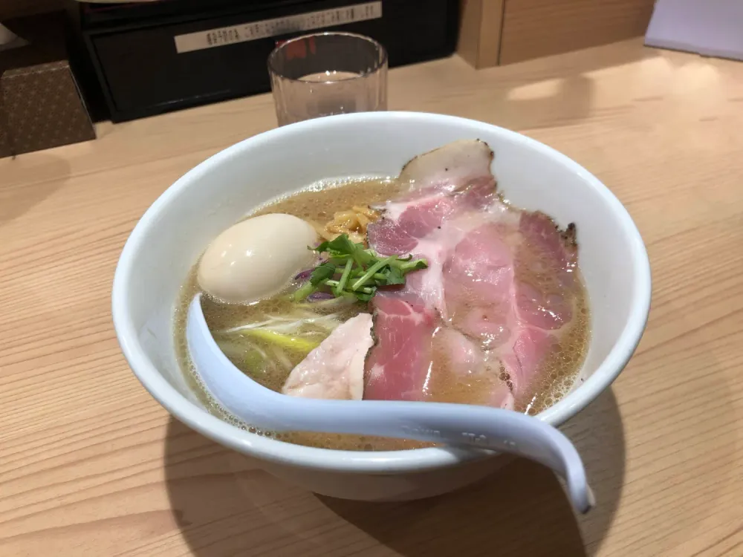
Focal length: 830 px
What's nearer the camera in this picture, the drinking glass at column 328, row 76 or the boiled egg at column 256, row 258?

The boiled egg.

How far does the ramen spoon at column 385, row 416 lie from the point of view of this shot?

About 0.265 meters.

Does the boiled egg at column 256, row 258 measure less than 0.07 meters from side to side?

Yes.

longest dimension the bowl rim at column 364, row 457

About 0.176 meters.

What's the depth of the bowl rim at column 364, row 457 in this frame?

About 0.255 meters.

